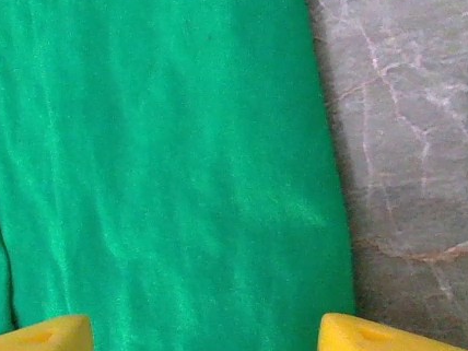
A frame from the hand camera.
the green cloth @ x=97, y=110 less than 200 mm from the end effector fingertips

Yes

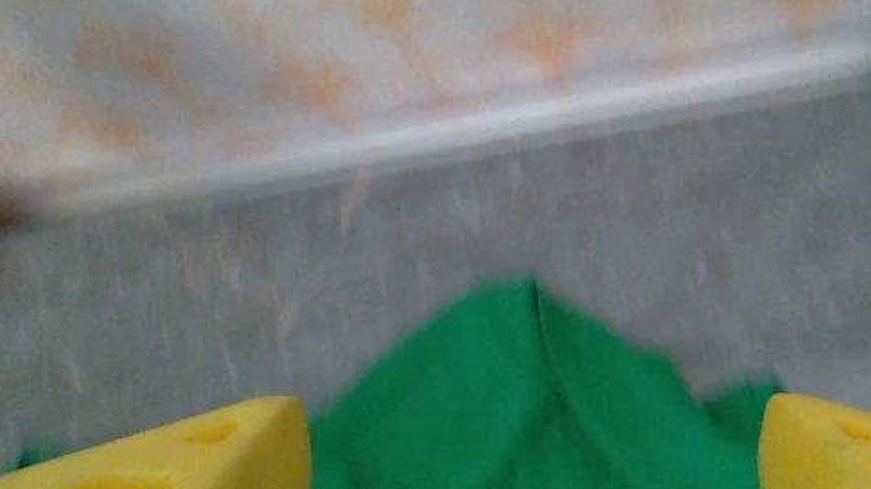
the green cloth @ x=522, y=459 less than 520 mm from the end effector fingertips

Yes

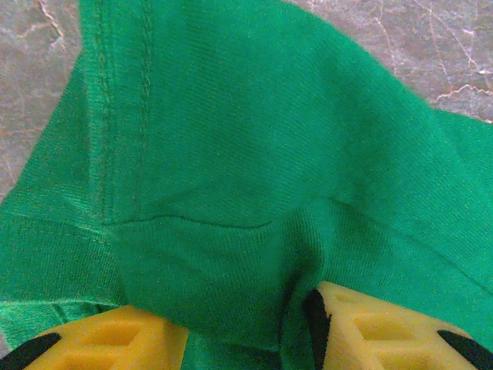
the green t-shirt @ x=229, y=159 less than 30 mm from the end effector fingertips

No

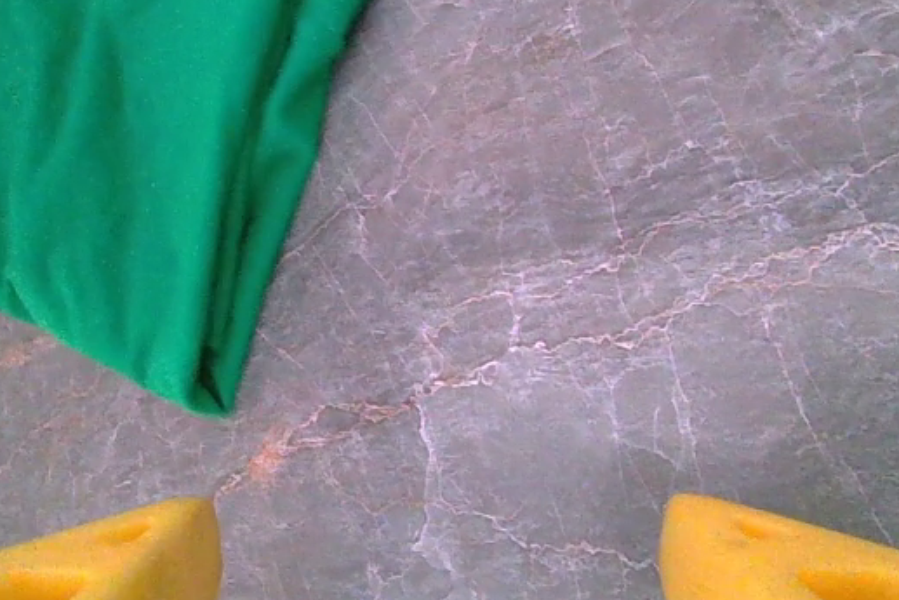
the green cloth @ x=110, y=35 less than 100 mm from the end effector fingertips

No

